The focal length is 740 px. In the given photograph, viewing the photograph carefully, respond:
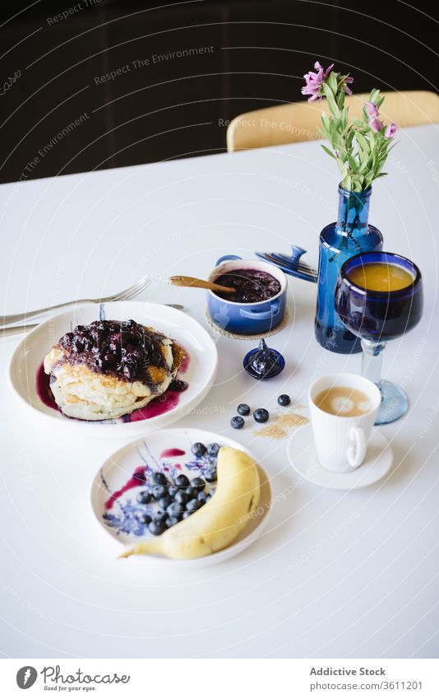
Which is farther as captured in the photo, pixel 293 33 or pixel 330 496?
pixel 293 33

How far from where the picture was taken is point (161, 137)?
344 centimetres

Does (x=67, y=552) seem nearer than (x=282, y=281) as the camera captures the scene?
Yes

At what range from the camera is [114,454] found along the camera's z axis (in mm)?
1066

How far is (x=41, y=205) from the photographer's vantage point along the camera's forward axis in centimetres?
176

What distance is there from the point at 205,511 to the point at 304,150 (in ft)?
4.03

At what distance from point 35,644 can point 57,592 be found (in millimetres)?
69

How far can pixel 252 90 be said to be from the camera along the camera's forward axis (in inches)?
135

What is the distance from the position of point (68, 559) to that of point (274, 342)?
55 centimetres

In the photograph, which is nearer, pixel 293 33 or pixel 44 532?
pixel 44 532

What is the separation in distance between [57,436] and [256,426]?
1.03 feet

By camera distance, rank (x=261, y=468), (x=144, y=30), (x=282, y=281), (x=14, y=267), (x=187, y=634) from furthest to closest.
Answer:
1. (x=144, y=30)
2. (x=14, y=267)
3. (x=282, y=281)
4. (x=261, y=468)
5. (x=187, y=634)

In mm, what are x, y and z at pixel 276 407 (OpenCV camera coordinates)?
(92, 93, 1192)

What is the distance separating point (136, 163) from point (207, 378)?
2.45 m

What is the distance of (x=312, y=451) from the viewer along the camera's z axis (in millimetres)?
1100

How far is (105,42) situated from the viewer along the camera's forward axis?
3.18m

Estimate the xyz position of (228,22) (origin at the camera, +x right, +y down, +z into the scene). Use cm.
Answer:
(4, -143, 323)

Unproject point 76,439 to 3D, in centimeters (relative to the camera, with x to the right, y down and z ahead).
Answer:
(-22, 14, 115)

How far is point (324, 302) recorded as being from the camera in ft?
4.17

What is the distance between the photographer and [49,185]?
1834mm

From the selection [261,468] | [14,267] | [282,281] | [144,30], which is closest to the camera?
[261,468]

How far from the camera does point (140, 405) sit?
1153mm

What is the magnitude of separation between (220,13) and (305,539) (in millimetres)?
2825
